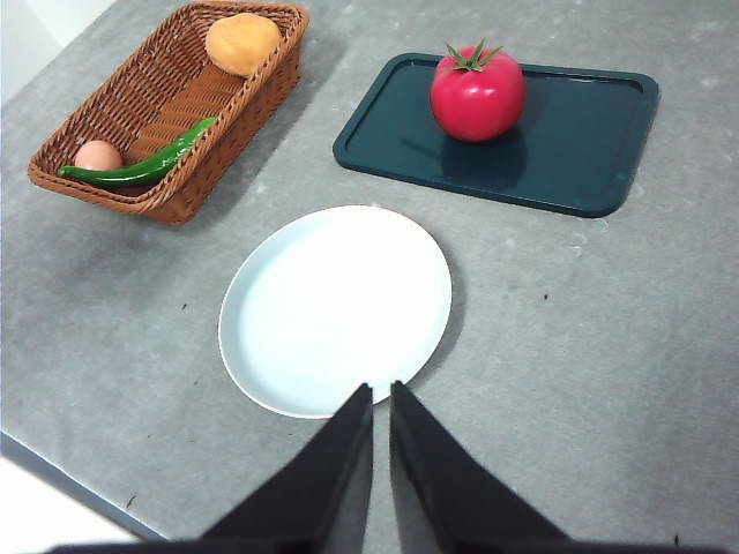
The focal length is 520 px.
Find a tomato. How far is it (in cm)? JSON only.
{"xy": [478, 87], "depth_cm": 41.8}
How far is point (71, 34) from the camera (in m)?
0.779
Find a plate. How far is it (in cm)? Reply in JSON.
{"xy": [337, 306], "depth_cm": 41.1}
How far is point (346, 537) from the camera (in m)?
0.086
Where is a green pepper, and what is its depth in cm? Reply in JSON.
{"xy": [150, 170], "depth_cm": 50.2}
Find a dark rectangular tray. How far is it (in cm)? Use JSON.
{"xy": [568, 158], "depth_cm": 43.8}
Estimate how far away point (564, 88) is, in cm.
48.5
